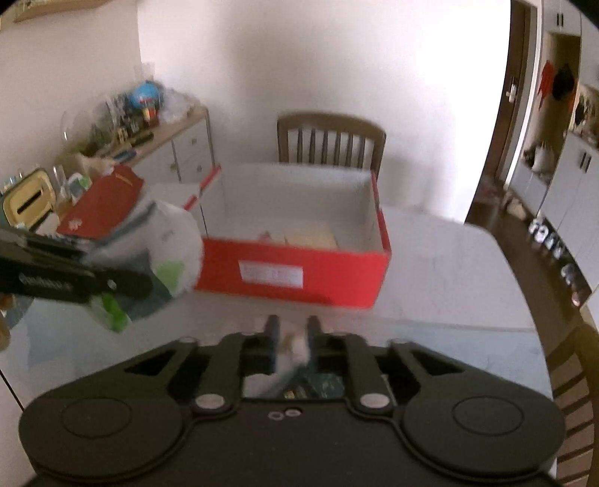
**Say whether the box at column 337, row 277 is located less than 26 inches from the camera that shot this. Yes or no?**
Yes

**Is it the case that the bag at column 172, row 240 is closer to the camera than the cluttered sideboard at column 124, row 124? Yes or no?**
Yes

**What's the range from the camera to the spot at column 438, row 150?**
40.8 inches

**I need to know which is nearer the camera, the spot at column 399, row 66 or the spot at column 229, row 413.**
The spot at column 229, row 413

**Tell me the distance from the camera to the spot at column 480, row 312.**
14.2 inches

